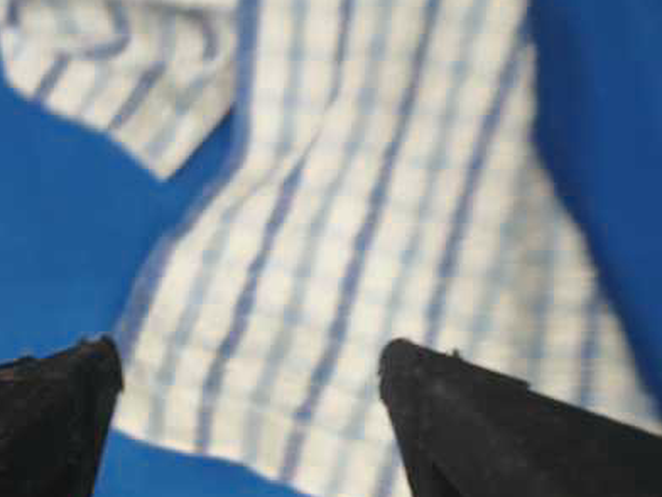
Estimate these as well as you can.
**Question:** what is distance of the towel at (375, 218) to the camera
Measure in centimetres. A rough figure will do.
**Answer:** 32 centimetres

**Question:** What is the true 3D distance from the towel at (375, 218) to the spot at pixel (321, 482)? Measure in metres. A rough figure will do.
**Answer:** 0.08 metres

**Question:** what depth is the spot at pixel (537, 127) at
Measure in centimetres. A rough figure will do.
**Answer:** 33 centimetres

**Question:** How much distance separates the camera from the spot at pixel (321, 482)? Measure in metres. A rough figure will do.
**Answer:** 0.31 metres

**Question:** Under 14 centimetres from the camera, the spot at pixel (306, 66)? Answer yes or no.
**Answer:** no

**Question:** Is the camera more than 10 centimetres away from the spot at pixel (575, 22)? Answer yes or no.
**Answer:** yes

